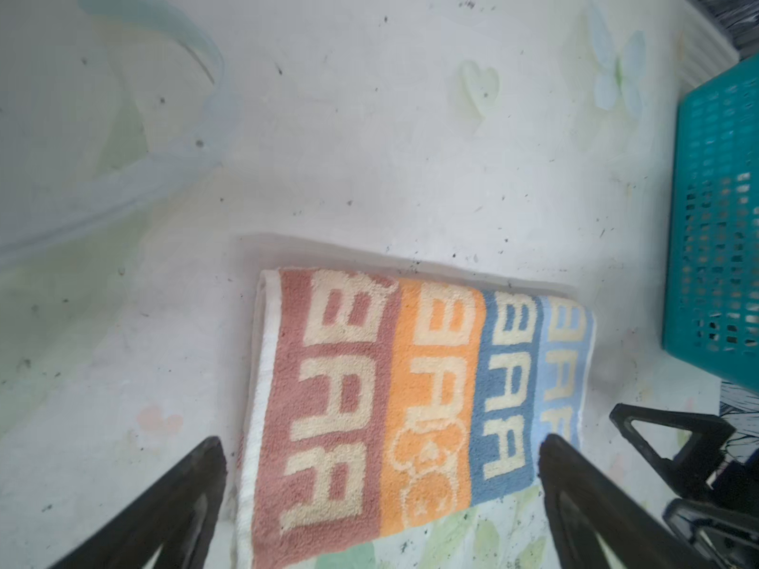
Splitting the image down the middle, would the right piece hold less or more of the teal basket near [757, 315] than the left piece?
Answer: more
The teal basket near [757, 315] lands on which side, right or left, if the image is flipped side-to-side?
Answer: left
